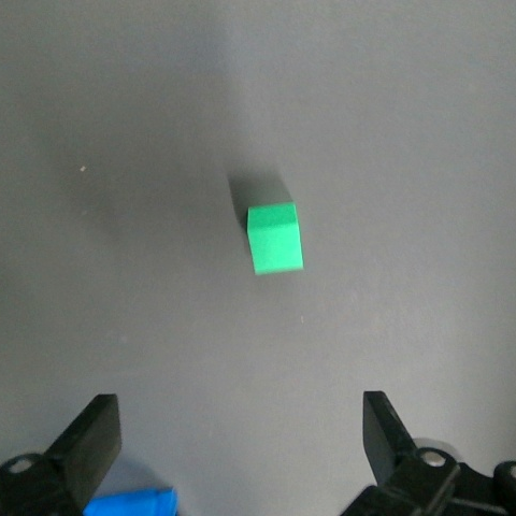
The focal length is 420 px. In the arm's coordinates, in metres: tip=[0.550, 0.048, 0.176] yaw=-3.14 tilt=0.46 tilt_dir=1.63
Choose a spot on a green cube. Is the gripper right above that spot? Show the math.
Green cube: at (273, 223)
Going straight down, the gripper lands at: (246, 240)
Gap right in the picture: about 0.019 m
Gap up in the picture: about 0.010 m
Picture right, in the arm's axes = (cos(yaw), sin(yaw)) = (cos(-3.14), sin(-3.14)) = (-1.000, -0.002)
Picture up, in the arm's axes = (-sin(yaw), cos(yaw)) = (0.002, -1.000)
Move = gap right * picture right + gap up * picture up = 0.019 * (-1.000, -0.002) + 0.010 * (0.002, -1.000) = (-0.019, -0.010) m
New position = tip + move = (0.550, 0.048) + (-0.019, -0.010) = (0.531, 0.038) m
Length of the move = sqrt((-0.019)^2 + (-0.010)^2) = 0.021 m
Lined up (within 0.02 m)? 0.021 >= 0.02, so no
